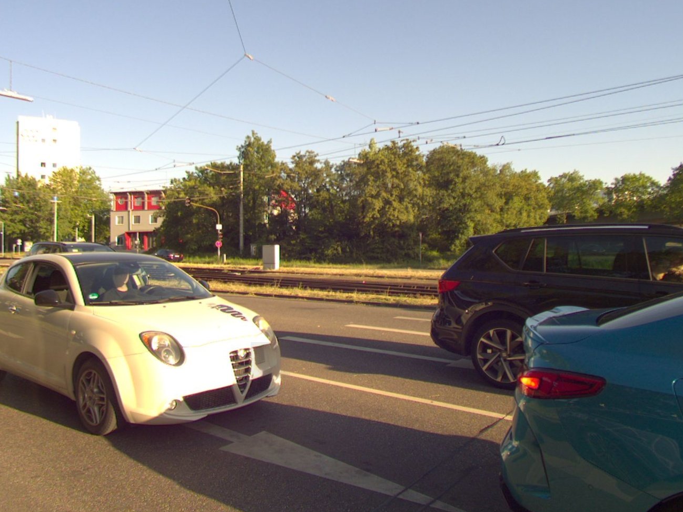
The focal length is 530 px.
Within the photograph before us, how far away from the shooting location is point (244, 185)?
219 ft

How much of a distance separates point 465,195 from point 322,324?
4278 centimetres

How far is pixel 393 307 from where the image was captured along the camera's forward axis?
13447 mm

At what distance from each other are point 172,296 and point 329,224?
157 feet

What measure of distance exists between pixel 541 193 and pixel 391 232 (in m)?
21.2

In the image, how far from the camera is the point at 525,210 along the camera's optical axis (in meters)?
60.4

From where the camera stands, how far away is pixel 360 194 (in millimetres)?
50334

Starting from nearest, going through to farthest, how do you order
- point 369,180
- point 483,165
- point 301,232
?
point 369,180 < point 483,165 < point 301,232

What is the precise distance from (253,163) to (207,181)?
10.7 m

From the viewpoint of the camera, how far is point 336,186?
61779 mm

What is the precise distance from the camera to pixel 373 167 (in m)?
46.6

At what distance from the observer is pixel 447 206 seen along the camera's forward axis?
48.5 metres

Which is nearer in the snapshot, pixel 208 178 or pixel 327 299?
pixel 327 299

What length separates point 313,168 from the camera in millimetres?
57065

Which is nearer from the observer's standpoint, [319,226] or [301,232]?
[319,226]

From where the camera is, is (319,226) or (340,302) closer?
(340,302)

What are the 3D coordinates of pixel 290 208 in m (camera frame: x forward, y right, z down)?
(56.24, -5.47, -5.01)

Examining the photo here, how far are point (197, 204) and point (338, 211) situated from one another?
19.1m

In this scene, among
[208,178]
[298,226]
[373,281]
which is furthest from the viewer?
[208,178]

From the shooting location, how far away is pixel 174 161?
84.3 feet

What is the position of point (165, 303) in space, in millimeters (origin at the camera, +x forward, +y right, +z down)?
(4607, -1570, 414)

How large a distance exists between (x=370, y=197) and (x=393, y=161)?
17.0ft

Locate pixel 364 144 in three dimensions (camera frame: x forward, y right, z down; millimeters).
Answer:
(50390, 2170, -10386)
